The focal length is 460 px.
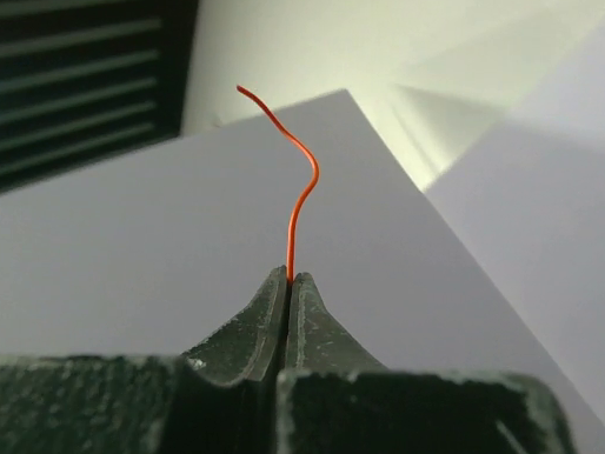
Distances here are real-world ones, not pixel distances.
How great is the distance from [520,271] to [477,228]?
12.7 cm

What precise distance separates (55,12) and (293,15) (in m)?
0.883

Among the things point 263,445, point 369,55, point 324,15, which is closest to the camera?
point 263,445

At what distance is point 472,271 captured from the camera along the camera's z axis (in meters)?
1.023

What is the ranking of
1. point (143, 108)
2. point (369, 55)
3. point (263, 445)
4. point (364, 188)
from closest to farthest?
point (263, 445)
point (364, 188)
point (369, 55)
point (143, 108)

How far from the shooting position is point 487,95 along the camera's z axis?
1.041 m

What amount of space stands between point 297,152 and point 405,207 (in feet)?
0.908

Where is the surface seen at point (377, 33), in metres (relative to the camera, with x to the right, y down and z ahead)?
(0.204, -0.527, 1.245)

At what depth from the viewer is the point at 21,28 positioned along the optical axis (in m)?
1.648

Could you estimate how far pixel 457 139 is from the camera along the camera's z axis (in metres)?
1.146

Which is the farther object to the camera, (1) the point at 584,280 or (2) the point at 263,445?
(1) the point at 584,280

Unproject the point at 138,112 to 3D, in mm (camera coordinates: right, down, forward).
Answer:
(-825, -577, 2327)

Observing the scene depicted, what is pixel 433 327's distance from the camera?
0.922 m

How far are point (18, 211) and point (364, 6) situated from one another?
38.76 inches

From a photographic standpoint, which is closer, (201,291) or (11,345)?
(11,345)

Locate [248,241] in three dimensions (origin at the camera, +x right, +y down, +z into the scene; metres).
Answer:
(-0.101, 0.028, 0.878)

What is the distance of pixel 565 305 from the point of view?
35.69 inches

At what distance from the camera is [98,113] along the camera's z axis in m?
2.185

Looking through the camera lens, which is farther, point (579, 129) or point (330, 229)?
point (330, 229)

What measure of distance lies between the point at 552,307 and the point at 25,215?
3.311ft

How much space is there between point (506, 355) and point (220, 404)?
1.032 m

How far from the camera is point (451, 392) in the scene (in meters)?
0.033

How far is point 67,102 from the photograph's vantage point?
6.675 feet
